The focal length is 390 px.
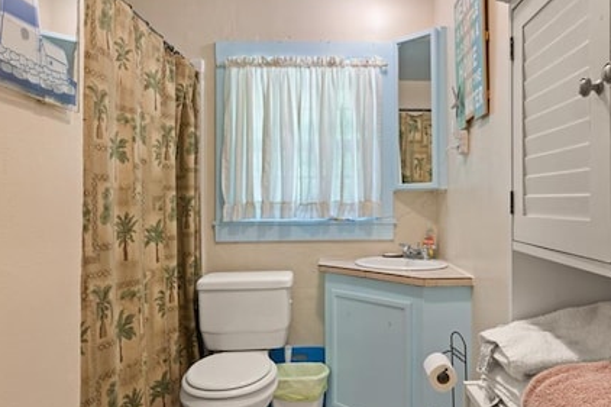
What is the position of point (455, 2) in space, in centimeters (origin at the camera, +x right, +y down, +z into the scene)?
(73, -97, 188)

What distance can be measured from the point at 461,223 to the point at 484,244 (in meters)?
0.34

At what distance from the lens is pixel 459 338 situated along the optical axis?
1.60m

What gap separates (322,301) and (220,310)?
1.85ft

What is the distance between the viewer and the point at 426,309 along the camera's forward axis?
5.34ft

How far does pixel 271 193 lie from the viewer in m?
2.31

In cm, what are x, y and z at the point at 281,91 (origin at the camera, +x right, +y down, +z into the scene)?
(-12, -63, 232)

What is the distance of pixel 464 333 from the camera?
1593 mm

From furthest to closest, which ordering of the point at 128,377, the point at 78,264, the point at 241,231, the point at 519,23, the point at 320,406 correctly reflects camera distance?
the point at 241,231
the point at 320,406
the point at 128,377
the point at 78,264
the point at 519,23

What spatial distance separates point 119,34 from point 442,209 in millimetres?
1706

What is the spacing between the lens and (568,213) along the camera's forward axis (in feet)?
2.21

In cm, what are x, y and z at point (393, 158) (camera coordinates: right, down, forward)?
(52, -26, 225)

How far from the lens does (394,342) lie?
1.73m

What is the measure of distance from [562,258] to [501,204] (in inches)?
26.2

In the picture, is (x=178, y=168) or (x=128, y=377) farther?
(x=178, y=168)

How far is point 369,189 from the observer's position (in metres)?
2.24

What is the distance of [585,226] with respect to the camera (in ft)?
2.02

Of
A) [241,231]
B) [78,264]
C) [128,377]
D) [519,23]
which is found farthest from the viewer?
[241,231]

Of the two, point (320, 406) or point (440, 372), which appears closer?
point (440, 372)

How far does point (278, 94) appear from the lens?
232 centimetres

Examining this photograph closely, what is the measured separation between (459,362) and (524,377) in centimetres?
96

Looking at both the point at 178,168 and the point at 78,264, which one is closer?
the point at 78,264

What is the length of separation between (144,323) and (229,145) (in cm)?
109
